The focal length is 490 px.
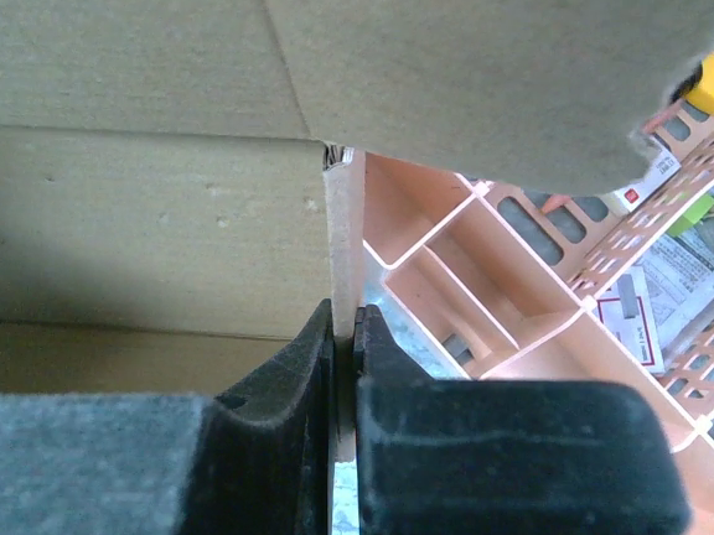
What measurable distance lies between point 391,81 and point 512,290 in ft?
0.84

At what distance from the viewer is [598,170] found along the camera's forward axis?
6.7 centimetres

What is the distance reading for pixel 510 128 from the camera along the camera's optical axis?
0.07 m

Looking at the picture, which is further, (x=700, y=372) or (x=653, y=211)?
(x=653, y=211)

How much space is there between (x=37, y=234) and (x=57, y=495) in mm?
163

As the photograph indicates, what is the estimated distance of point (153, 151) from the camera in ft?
0.48

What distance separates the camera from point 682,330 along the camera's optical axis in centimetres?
31.1

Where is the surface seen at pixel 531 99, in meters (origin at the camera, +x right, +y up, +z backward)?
(0.022, 0.022, -0.061)

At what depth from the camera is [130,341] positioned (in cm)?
18.3

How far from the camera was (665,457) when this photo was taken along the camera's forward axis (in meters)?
0.03

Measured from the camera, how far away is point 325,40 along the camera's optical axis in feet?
0.22

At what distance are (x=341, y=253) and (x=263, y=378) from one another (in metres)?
0.03

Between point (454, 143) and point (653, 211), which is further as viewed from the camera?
point (653, 211)

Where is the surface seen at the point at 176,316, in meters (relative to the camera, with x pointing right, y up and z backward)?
(-0.065, -0.018, -0.179)

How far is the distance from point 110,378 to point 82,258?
0.04m

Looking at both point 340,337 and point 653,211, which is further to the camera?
point 653,211

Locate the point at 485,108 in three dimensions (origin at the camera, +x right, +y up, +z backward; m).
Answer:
(0.018, 0.022, -0.065)

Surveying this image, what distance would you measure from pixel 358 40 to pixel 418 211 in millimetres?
279

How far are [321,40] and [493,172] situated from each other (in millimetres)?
32

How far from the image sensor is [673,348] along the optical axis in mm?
307

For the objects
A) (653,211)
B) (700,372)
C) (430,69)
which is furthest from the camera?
(653,211)

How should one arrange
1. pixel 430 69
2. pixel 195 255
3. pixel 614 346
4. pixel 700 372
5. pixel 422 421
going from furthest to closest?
pixel 700 372 > pixel 614 346 > pixel 195 255 > pixel 430 69 > pixel 422 421

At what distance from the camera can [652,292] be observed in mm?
319
